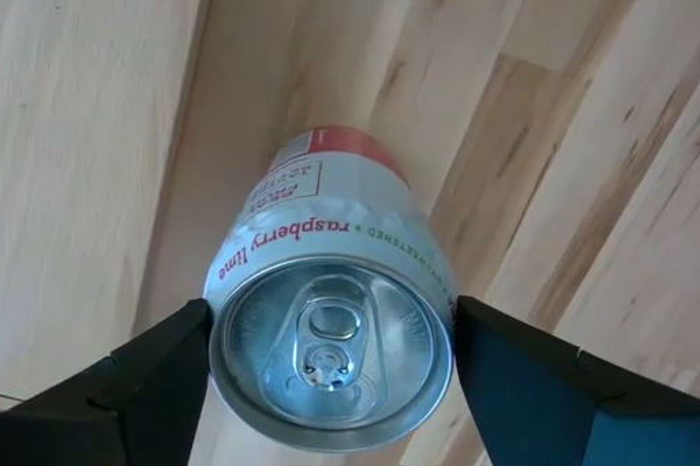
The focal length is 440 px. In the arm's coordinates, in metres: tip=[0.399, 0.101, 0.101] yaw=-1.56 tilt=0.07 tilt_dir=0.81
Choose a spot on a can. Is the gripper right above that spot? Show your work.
Can: pixel (329, 292)
Going straight down, the gripper lands at: (332, 321)
Error right in the image ≈ -0.002 m
Error up in the image ≈ 0.012 m
Image right, in the arm's axes = (cos(yaw), sin(yaw)) = (cos(-1.56), sin(-1.56)) = (0.011, -1.000)
Image up, in the arm's axes = (-sin(yaw), cos(yaw)) = (1.000, 0.011)
Move = error right · image right + error up · image up = -0.002 · (0.011, -1.000) + 0.012 · (1.000, 0.011) = (0.012, 0.002) m
Target = tip + move = (0.399, 0.101) + (0.012, 0.002) = (0.411, 0.103) m
Length of the move = √(0.012² + 0.002²) = 0.012 m
Lined up (within 0.02 m)? 0.012 < 0.02, so yes
